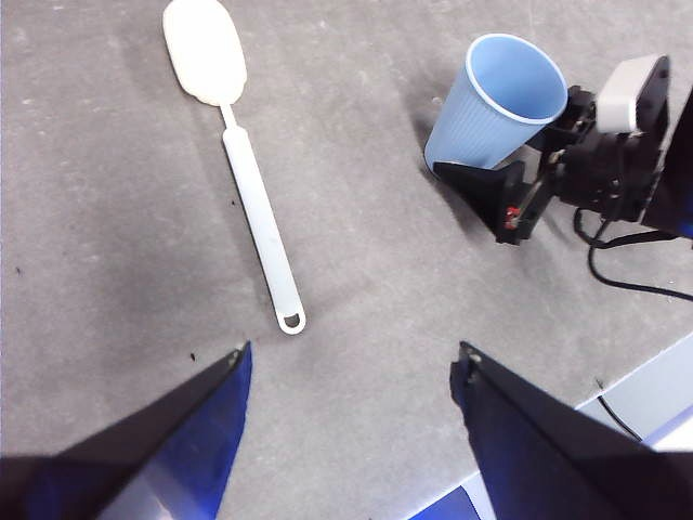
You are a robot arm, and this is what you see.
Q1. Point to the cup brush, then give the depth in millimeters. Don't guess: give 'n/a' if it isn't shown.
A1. 255,205, 365 mm

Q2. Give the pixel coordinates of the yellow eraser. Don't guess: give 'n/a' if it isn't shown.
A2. n/a

